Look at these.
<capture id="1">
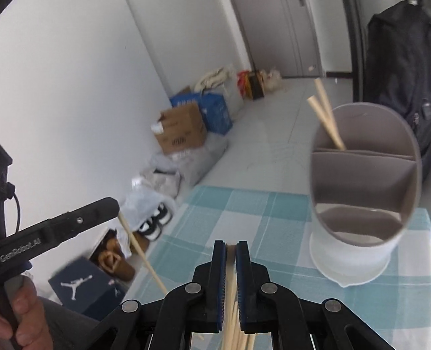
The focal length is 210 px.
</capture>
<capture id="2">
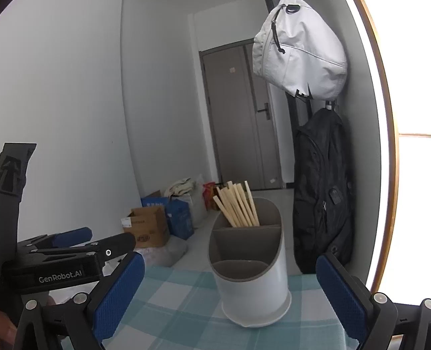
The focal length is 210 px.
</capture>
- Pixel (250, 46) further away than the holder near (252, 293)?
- Yes
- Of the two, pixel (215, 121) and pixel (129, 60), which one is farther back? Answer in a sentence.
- Pixel (215, 121) is further.
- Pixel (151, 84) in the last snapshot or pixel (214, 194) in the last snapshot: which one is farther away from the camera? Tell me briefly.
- pixel (214, 194) in the last snapshot
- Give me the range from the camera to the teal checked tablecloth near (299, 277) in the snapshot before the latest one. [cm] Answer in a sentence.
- It's roughly 22.1 cm from the lens.
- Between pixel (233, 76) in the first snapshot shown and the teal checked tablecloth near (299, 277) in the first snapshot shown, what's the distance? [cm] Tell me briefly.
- roughly 153.6 cm
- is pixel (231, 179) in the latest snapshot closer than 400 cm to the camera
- Yes
